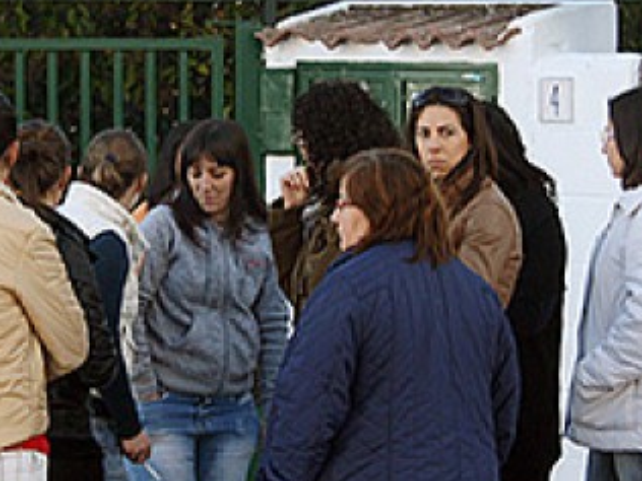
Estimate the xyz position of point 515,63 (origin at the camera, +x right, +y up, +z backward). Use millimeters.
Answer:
(740, 675, -14390)

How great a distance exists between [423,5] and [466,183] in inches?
219

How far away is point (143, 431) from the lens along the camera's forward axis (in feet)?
34.2

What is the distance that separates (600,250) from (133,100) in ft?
36.9

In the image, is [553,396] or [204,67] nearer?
[553,396]

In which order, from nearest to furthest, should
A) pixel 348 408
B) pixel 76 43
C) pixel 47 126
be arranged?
pixel 348 408 → pixel 47 126 → pixel 76 43

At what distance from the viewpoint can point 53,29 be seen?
21810mm

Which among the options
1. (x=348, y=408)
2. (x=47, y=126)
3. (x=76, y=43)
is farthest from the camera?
(x=76, y=43)

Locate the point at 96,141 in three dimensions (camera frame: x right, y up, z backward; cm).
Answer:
(-68, 30, -1139)

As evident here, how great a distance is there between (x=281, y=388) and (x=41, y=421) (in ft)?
3.54

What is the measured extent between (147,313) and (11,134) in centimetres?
139

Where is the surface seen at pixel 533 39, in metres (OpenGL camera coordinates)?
(0.81, 0.76, -14.31)

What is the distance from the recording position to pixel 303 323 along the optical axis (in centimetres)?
874

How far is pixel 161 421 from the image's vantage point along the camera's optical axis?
10.9 meters

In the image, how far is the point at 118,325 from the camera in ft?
34.3

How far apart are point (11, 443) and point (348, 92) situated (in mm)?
1649

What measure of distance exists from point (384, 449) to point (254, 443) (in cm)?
256

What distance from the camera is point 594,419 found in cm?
1032

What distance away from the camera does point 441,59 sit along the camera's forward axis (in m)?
14.6

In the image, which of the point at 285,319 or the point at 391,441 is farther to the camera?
the point at 285,319

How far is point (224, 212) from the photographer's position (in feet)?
36.0

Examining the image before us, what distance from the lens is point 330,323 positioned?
8.62 metres
